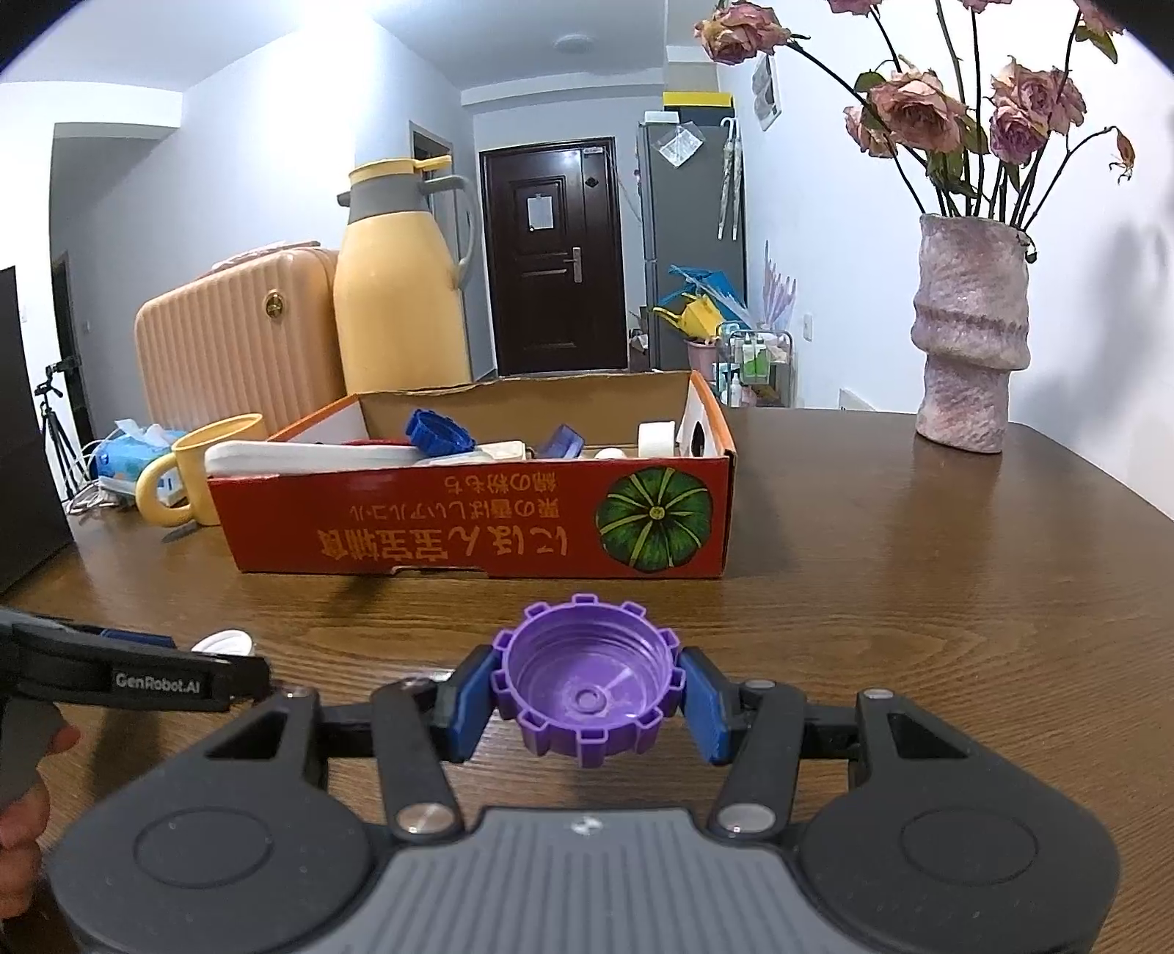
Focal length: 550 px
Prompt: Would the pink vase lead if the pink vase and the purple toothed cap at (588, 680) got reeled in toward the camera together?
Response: no

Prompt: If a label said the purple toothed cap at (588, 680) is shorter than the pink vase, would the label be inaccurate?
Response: no

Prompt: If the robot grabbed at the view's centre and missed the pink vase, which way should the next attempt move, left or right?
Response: right

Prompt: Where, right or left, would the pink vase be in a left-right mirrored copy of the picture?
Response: left

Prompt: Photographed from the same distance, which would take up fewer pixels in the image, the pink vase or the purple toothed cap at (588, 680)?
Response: the purple toothed cap

